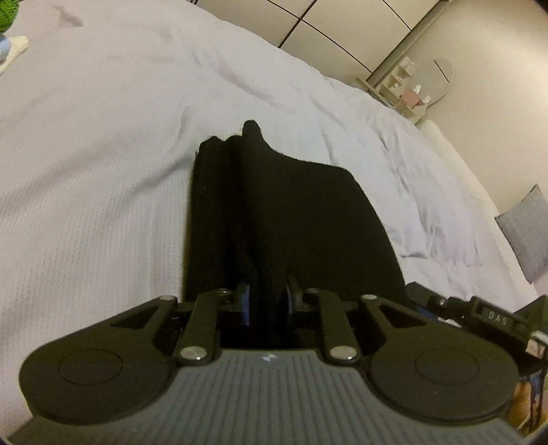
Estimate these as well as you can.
Depth of the spot at (408, 103) from the viewer? Answer in a sentence.

The spot at (408, 103) appears at a camera distance of 63.8 inches.

What's farther from the viewpoint: the spot at (239, 98) or the spot at (389, 41)? Answer in a sentence.

In this photo, of the spot at (239, 98) and the spot at (389, 41), the more distant one is the spot at (389, 41).

Need the farther of the spot at (276, 81) and the spot at (125, 117) from the camera. Answer in a sentence.

Ranking the spot at (276, 81) and the spot at (125, 117) by depth, the farther comes out as the spot at (276, 81).

Report the point-to-point distance between the spot at (90, 181) and the spot at (125, 117). Answer in a sentence.

A straight line from the spot at (90, 181) to the spot at (125, 117) would be 3.5 inches long.

